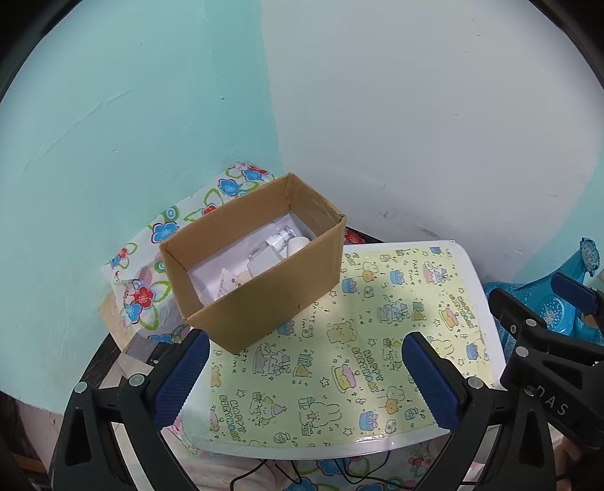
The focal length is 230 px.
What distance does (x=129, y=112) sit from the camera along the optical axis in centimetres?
36.2

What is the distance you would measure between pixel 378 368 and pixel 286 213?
0.304m

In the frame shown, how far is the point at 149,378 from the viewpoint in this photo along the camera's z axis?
61 millimetres

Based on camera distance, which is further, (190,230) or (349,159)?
(349,159)

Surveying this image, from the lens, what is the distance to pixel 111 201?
0.410 m

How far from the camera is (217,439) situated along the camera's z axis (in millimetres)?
252

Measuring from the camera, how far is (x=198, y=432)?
0.259 m

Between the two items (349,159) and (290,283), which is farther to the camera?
(349,159)

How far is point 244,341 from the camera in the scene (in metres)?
0.326

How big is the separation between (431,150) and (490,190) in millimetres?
149

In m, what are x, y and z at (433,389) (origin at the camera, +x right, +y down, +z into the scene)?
(0.051, 0.056, 0.070)

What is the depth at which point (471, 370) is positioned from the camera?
10.44 inches

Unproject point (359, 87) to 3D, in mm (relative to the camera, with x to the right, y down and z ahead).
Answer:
(110, -332, 376)

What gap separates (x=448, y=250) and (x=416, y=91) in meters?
0.334

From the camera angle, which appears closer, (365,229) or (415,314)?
(415,314)

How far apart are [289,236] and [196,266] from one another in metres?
0.173

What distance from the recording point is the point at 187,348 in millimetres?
83

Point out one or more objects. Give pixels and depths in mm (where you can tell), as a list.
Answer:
- clear pump bottle (271,246)
- glossy yellow sheet (359,340): 344 mm
- flower-patterned plastic cloth (151,264)
- box (261,278): 256 mm
- worktop (472,271): 384 mm
